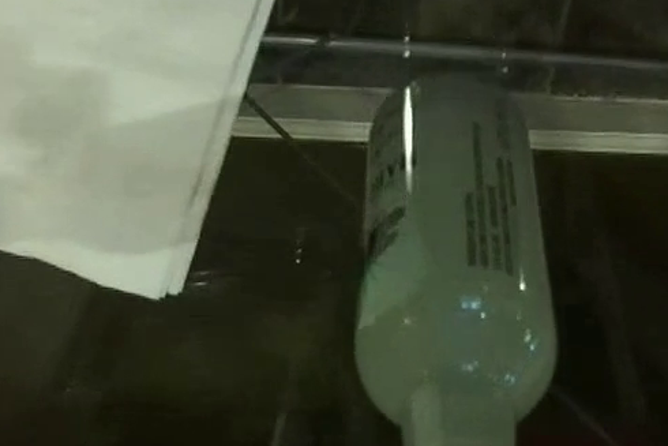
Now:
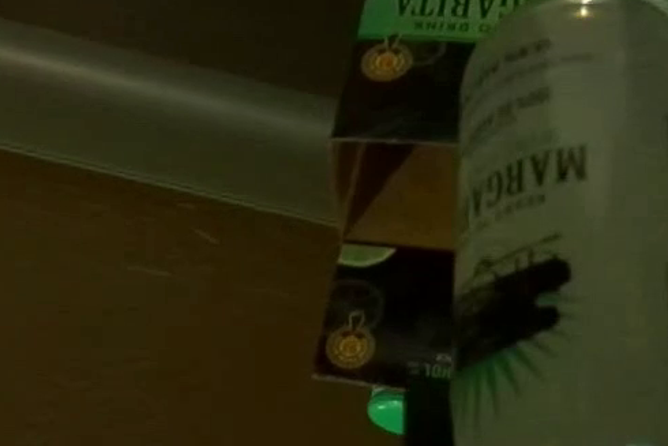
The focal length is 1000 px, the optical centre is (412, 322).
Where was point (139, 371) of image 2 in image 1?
out of view
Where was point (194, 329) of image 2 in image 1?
out of view
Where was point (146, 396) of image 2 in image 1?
out of view
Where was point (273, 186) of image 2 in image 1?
out of view
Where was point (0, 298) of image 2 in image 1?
out of view
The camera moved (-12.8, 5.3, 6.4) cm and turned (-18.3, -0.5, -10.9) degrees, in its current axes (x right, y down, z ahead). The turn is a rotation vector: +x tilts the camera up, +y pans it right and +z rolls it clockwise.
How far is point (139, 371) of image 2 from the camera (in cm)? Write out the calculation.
Same point in image 1: out of view, so can't triangulate
Estimated depth ~ 52.1 cm
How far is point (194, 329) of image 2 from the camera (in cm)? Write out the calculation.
Same point in image 1: out of view, so can't triangulate
Estimated depth ~ 53.5 cm
